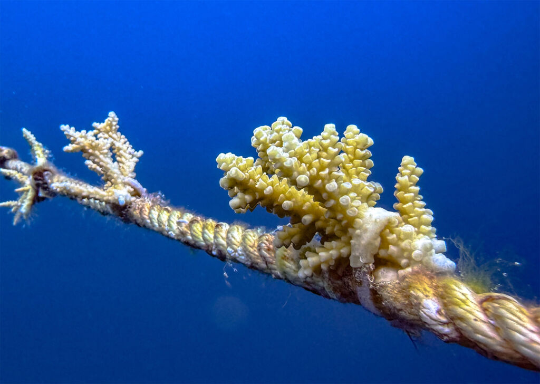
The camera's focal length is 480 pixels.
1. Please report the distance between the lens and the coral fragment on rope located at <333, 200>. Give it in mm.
170 mm
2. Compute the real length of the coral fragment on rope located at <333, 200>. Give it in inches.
3.7 in
